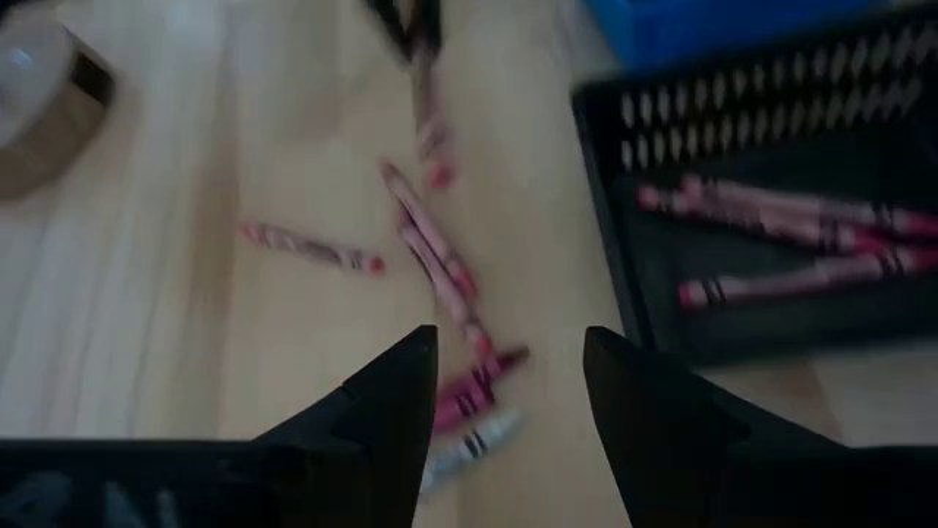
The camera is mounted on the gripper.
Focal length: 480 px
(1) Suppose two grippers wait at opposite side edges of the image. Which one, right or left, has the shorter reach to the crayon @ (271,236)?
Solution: Left.
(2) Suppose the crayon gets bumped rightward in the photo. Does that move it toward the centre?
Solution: Yes.
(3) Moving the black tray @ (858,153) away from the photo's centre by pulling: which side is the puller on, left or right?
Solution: Right.
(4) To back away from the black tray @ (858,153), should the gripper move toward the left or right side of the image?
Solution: Left.
